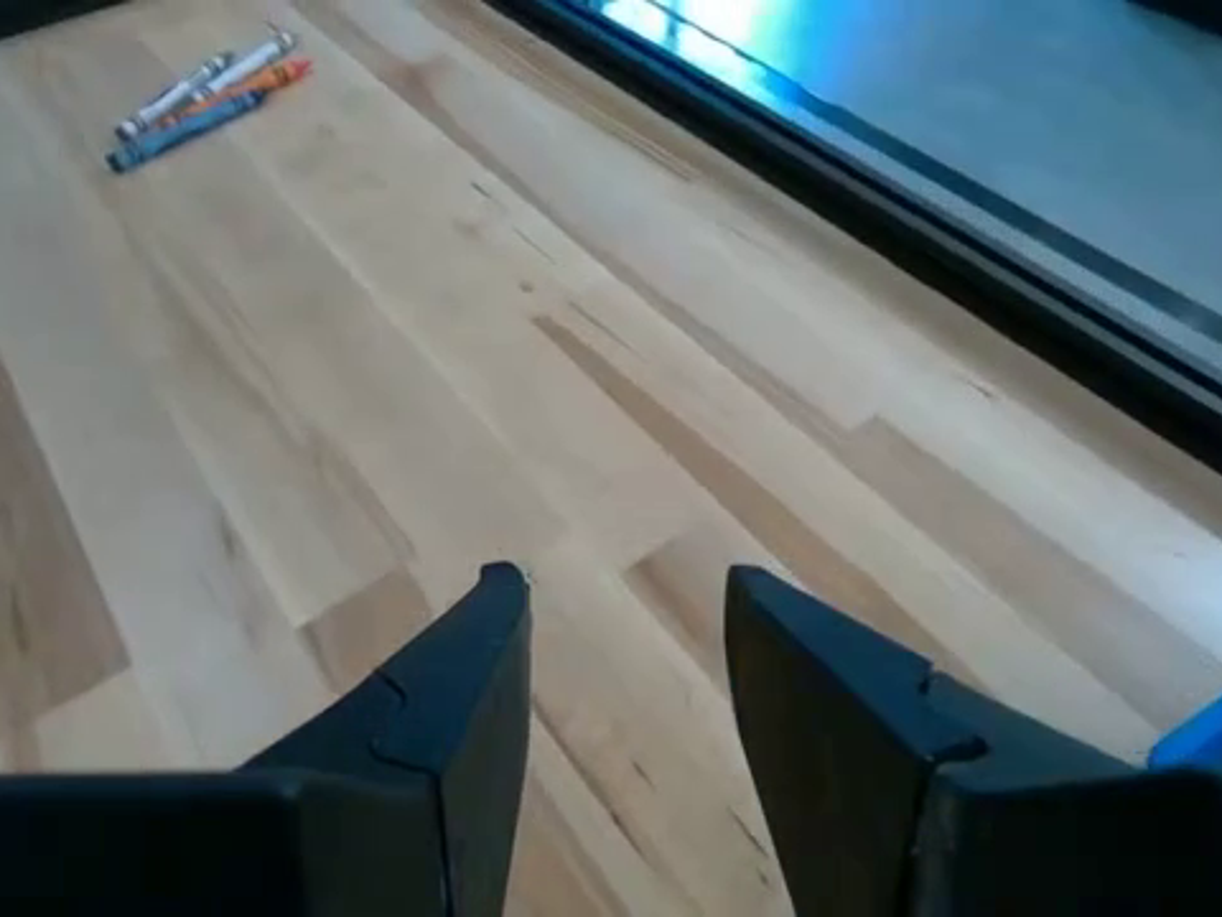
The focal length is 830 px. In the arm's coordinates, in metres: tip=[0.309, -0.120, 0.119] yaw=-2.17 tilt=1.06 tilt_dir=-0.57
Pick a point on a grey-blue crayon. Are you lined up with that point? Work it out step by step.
Grey-blue crayon: pixel (159, 141)
Going straight down, the gripper lands at: (630, 860)
Error right in the image ≈ -0.219 m
Error up in the image ≈ 0.330 m
Image right, in the arm's axes = (cos(yaw), sin(yaw)) = (cos(-2.17), sin(-2.17)) = (-0.564, -0.826)
Image up, in the arm's axes = (-sin(yaw), cos(yaw)) = (0.826, -0.564)
Move = error right · image right + error up · image up = -0.219 · (-0.564, -0.826) + 0.330 · (0.826, -0.564) = (0.396, -0.005) m
Goal = tip + move = (0.309, -0.120) + (0.396, -0.005) = (0.705, -0.125) m
Length of the move = √(0.396² + (-0.005)²) = 0.396 m
Lined up (within 0.02 m)? 0.396 ≥ 0.02, so no
